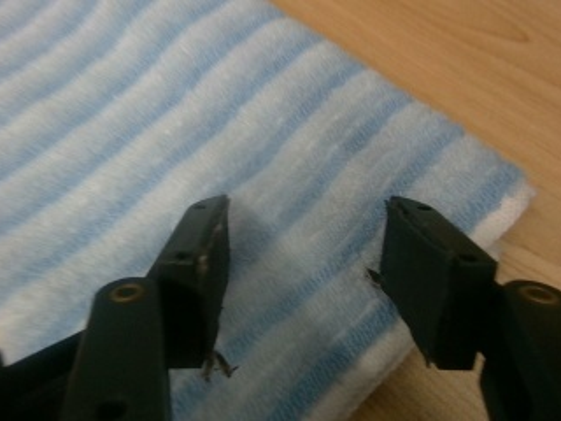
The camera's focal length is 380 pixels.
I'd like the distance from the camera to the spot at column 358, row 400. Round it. 9 cm
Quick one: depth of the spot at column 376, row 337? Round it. 9 cm
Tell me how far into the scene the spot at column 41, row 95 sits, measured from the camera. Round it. 15 cm
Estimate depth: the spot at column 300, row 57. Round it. 15 cm
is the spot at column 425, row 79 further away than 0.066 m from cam yes
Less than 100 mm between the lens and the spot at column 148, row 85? no
